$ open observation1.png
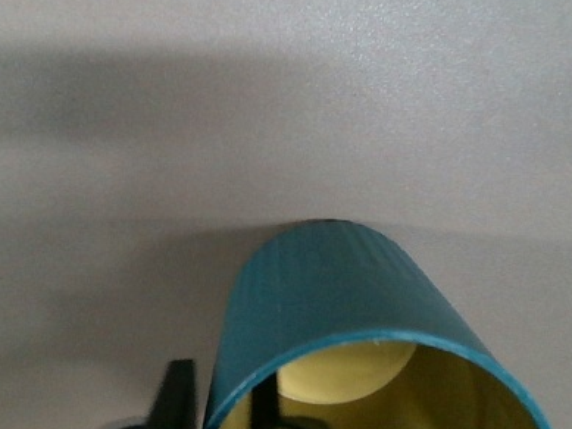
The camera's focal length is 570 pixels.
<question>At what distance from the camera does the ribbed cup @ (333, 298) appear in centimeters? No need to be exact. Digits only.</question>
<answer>14</answer>
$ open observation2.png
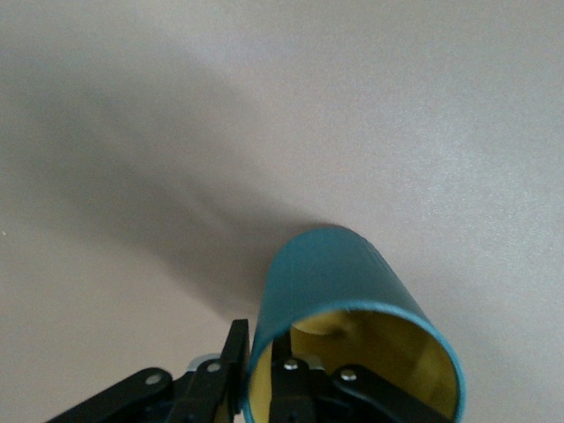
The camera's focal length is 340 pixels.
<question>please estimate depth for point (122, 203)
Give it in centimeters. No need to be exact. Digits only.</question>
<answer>22</answer>
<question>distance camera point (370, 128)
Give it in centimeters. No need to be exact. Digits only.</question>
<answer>19</answer>
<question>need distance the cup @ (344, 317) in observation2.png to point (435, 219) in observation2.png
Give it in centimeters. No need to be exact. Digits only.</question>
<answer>8</answer>
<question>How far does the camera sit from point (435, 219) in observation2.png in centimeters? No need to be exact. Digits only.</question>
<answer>20</answer>
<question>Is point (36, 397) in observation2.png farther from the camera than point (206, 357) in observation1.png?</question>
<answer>Yes</answer>
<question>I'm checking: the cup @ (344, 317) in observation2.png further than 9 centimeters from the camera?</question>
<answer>Yes</answer>
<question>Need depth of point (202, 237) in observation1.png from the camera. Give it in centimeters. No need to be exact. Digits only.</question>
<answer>20</answer>
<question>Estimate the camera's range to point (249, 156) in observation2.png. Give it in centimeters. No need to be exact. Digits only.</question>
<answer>20</answer>
